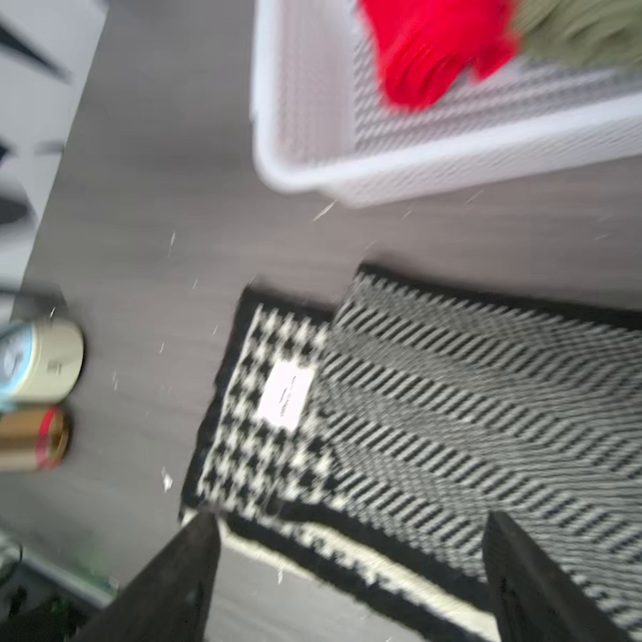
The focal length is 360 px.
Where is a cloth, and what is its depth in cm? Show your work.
Position in the image: (435, 38)
Endpoints: (376, 55), (513, 55)
Size in the image = 513 - 376 = 137 px
True size ≈ 11.1 cm
Depth = focal length · true size / size in the image = 360 · 11.1 / 137 = 29.2 cm
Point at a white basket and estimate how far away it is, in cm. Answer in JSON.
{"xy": [542, 119], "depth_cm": 19.9}
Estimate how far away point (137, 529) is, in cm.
36.4
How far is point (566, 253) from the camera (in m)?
0.279
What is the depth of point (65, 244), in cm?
49.7
